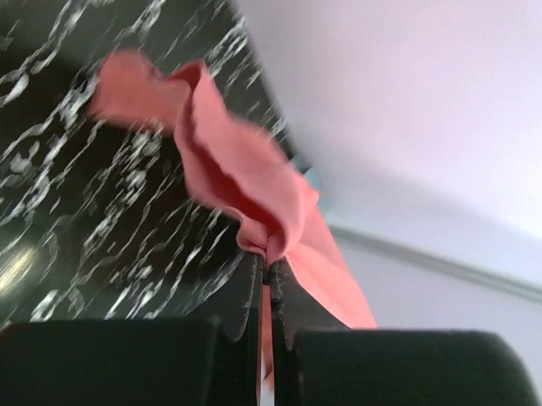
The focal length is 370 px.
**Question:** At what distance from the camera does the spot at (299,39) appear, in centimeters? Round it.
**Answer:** 59 cm

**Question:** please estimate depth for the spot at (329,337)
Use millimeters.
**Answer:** 32 mm

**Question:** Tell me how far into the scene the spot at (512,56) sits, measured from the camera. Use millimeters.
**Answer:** 448 mm

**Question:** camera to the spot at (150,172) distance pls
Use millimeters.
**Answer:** 538 mm

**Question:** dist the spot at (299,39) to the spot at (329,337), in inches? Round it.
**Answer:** 25 in

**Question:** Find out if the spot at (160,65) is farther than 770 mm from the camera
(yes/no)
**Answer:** no

